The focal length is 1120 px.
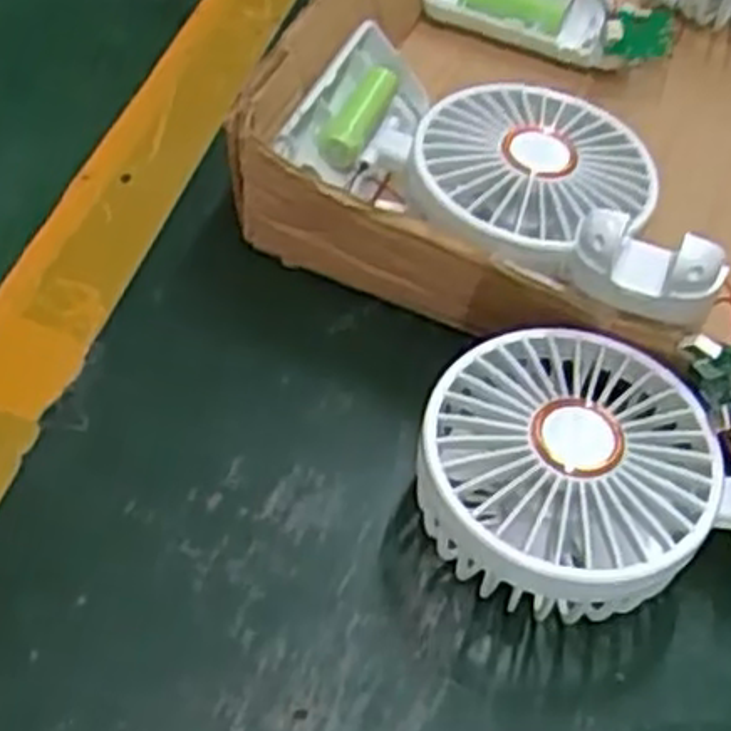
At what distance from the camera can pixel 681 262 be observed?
1.027 feet

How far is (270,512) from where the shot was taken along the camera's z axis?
0.353 metres

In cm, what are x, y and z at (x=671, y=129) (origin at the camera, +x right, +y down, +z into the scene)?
(13.0, -10.0, 48.2)

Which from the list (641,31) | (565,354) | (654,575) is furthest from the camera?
(641,31)

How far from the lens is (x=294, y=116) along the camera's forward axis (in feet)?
1.347

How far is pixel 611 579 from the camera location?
12.00 inches

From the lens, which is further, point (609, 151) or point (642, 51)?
point (642, 51)

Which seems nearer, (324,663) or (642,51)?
(324,663)

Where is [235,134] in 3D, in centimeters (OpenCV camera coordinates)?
(-4.5, -7.9, 38.9)

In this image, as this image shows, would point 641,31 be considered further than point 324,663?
Yes

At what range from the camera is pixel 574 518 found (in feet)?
1.103

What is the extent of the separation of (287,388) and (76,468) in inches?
2.96

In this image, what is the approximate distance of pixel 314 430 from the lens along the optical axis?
0.375m

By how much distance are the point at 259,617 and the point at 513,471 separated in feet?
0.284

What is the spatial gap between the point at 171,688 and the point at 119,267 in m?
0.160

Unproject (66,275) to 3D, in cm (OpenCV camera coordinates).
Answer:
(-10.8, -3.2, 40.3)

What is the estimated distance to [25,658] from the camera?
12.49 inches

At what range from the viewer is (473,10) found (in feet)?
1.657

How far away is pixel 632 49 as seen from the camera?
1.604ft

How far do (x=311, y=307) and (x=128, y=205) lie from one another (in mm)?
83

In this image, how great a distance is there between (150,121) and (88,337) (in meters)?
0.113

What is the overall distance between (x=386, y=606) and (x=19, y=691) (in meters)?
0.109

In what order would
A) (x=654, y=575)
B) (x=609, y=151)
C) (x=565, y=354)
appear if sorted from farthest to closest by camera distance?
(x=609, y=151)
(x=565, y=354)
(x=654, y=575)
